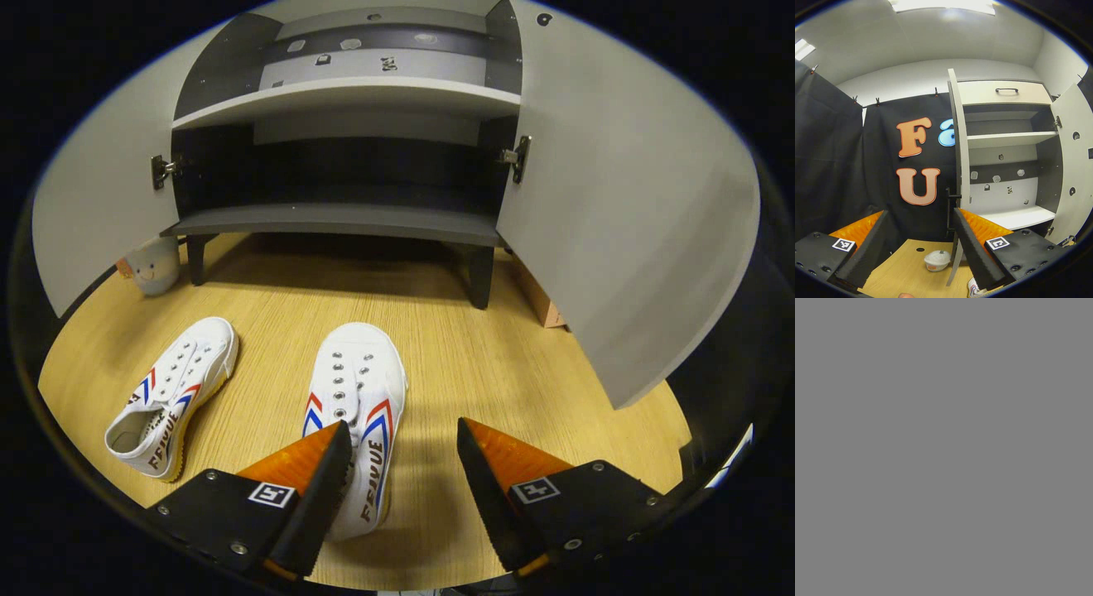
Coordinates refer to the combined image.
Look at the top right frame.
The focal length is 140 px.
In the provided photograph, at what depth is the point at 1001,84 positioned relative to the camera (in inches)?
19.35

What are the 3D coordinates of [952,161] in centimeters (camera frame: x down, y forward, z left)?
(8.5, 81.0, -5.3)

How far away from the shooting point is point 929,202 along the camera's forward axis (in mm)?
783

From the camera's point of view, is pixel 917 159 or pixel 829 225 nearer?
pixel 829 225

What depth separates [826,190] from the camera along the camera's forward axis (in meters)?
0.459

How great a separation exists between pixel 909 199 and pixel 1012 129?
0.808 meters

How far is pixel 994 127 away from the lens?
2.315ft

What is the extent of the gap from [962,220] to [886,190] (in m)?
0.868

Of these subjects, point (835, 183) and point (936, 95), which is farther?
point (936, 95)

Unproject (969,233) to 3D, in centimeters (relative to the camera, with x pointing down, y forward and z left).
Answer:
(8.0, 8.9, -2.6)

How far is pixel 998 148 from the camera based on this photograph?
27.57 inches

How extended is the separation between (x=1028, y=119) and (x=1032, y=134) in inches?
11.80

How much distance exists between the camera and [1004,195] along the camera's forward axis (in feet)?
2.184

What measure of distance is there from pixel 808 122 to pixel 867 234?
0.727 m

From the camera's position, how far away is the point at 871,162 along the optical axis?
855mm

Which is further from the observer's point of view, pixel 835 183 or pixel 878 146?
pixel 878 146

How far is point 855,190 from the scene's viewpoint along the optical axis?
2.267ft
